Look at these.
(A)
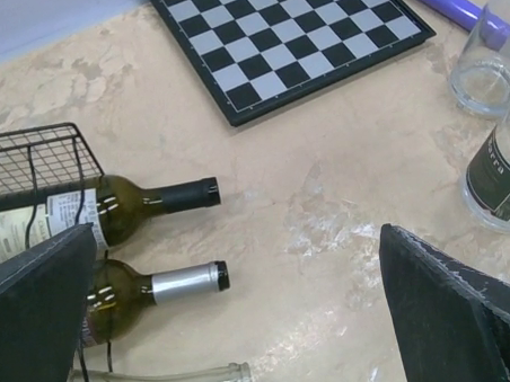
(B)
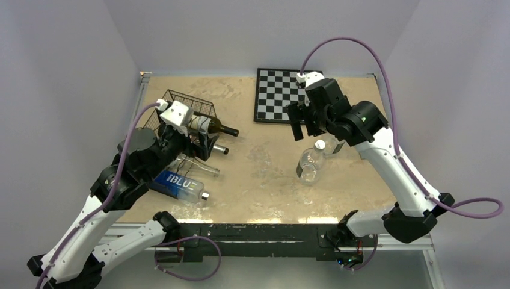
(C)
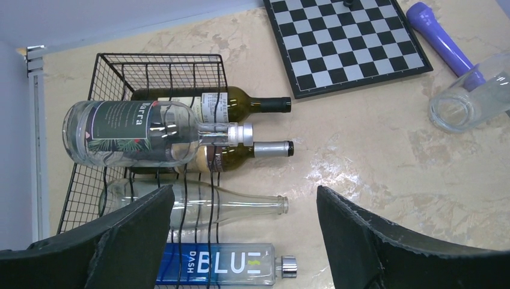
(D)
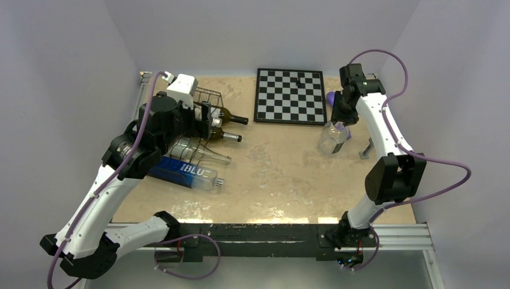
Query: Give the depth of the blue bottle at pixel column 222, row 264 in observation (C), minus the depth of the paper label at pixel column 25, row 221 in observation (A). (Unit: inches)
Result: -2.7 inches.
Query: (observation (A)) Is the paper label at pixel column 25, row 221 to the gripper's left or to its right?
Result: Left.
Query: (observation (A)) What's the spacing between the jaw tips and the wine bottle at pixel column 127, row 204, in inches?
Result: Approx. 13.7 inches.
